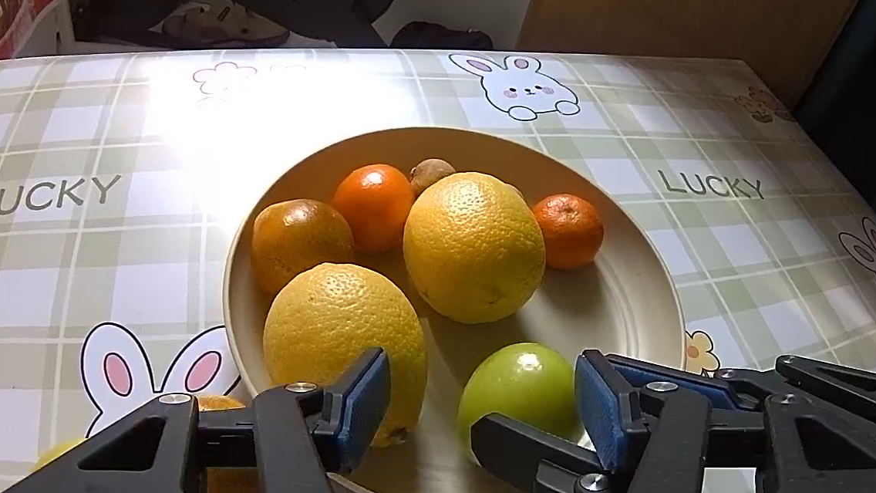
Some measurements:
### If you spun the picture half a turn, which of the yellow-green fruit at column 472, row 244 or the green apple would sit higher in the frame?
the green apple

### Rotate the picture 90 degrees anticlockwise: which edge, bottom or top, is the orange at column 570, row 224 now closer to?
top

